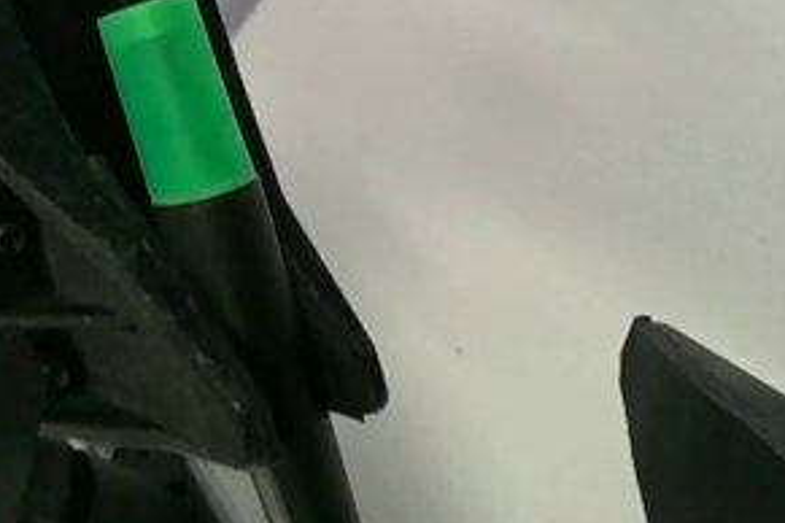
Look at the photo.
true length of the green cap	3cm
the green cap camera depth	17cm
